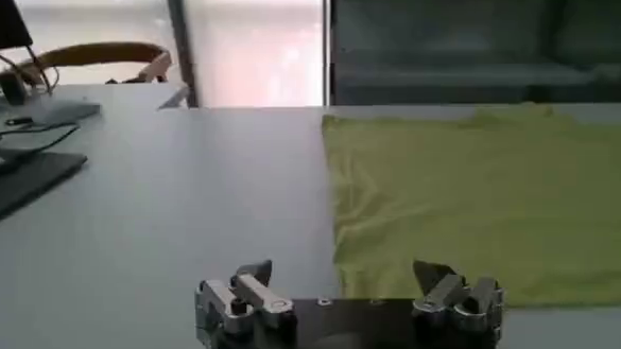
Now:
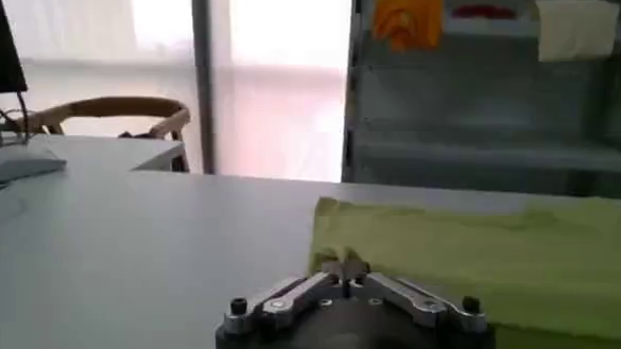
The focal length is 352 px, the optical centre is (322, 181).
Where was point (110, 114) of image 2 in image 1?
[93, 61]
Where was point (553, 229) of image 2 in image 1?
[493, 126]
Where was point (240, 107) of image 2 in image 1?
[219, 47]
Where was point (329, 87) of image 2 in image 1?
[306, 20]
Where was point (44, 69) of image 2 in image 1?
hidden
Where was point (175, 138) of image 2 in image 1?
[161, 81]
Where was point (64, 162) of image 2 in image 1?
[98, 106]
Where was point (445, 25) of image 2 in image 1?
out of view
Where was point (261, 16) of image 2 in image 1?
out of view
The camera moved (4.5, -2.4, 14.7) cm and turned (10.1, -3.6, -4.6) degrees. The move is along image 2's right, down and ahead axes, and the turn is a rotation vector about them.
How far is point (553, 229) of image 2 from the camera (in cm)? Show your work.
In image 1: (493, 126)
Lens distortion: small
Without the rotation = (493, 126) rotated by (-10.1, 3.6, 4.6) degrees = (521, 203)
Parallax in x = 521 - 553 = -32 px
Pixels from centre = 521 - 322 = 199 px
Depth = (focal length * move right - pixels from centre * move ahead) / parallax = (352 * 4.5 - 199 * 14.7) / (-32) = (1584 - 2925.3) / (-32) = -1341.3 / (-32) = 41.9 cm
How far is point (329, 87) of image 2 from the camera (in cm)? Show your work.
In image 1: (306, 20)
Lens distortion: small
Without the rotation = (306, 20) rotated by (-10.1, 3.6, 4.6) degrees = (338, 90)
Parallax in x = 338 - 329 = 9 px, too small to triangulate
Depth ~ 158.7 cm
